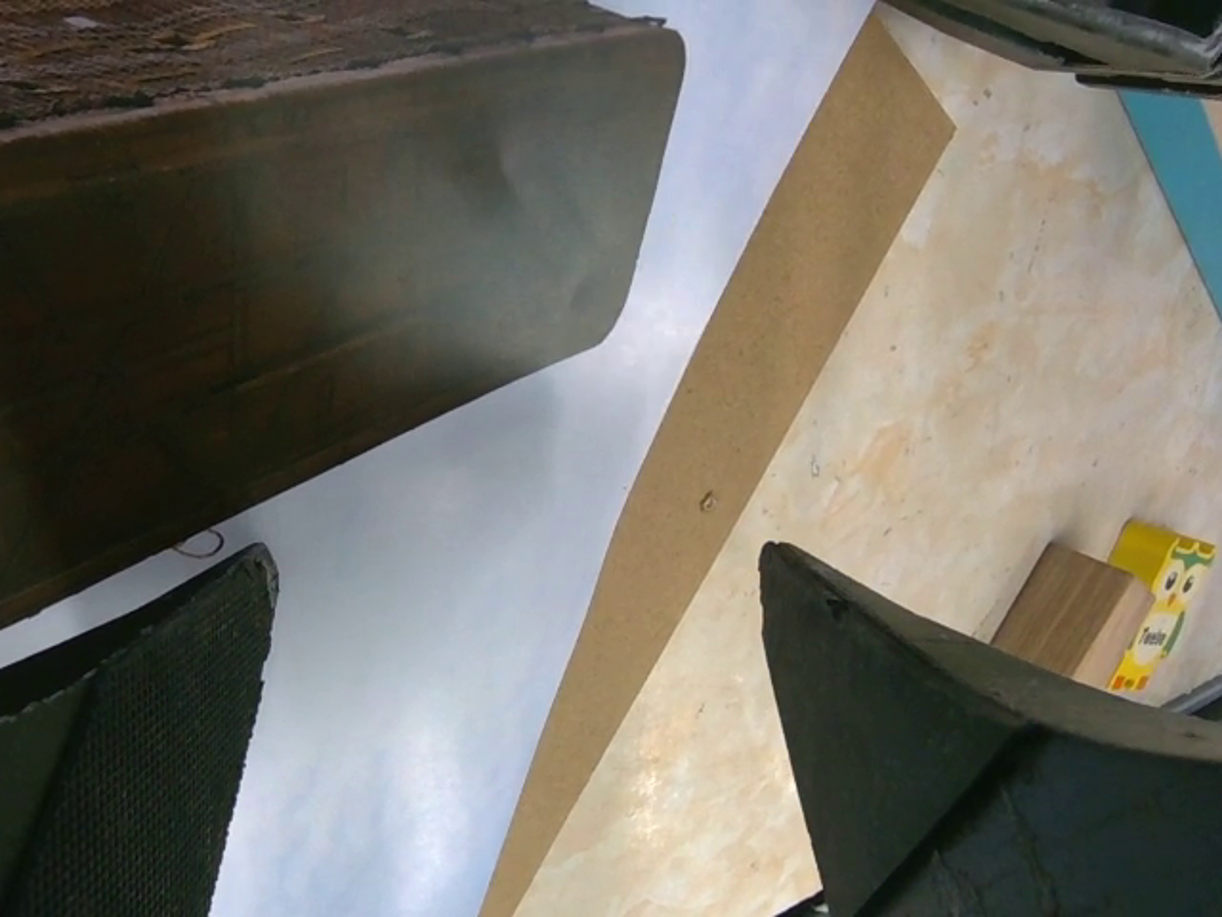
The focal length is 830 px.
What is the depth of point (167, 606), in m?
0.11
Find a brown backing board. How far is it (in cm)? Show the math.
Location: (860, 167)
Edges: (528, 770), (914, 69)
Apparent span = sqrt((914 - 528)^2 + (770 - 69)^2) = 800 px
Physical span ≈ 19.3 cm
Depth = focal length * physical span / apparent span = 830 * 19.3 / 800 = 20.0 cm
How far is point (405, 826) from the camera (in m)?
0.19
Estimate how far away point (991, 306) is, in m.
0.24
